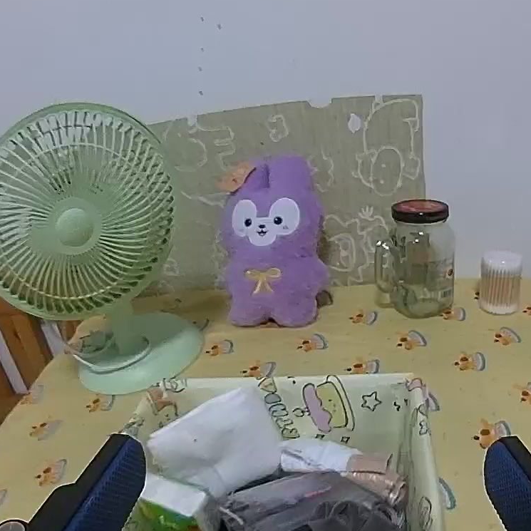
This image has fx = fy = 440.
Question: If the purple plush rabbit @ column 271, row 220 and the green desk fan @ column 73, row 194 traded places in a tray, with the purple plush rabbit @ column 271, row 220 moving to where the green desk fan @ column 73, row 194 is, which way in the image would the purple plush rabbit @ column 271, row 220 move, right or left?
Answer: left

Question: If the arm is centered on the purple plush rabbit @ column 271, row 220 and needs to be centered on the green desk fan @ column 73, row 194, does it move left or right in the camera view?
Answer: left

